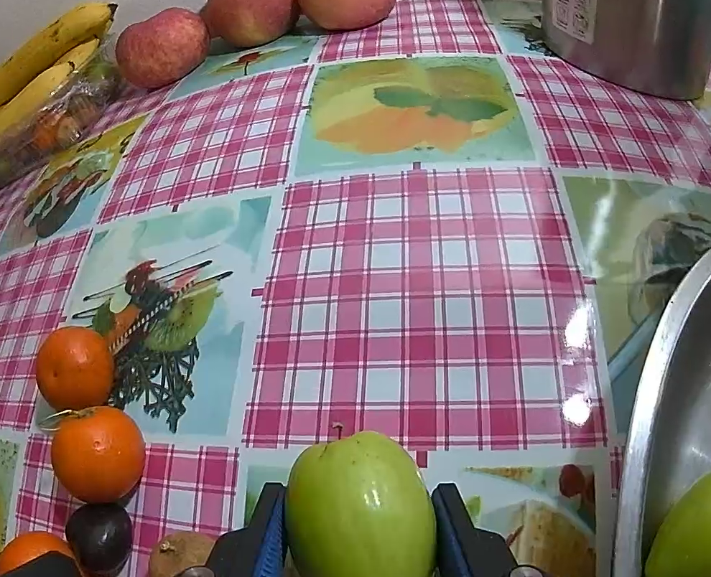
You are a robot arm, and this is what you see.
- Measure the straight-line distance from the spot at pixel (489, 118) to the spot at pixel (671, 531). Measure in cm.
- About 19.5 centimetres apart.
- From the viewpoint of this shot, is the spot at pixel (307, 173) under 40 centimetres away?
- Yes.
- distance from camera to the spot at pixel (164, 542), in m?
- The spot at pixel (164, 542) sits about 0.104 metres away.
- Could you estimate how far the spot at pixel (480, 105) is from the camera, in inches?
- 8.4 inches from the camera.
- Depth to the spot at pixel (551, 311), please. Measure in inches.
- Maybe 5.7 inches.
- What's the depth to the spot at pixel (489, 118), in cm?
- It's about 20.6 centimetres away.
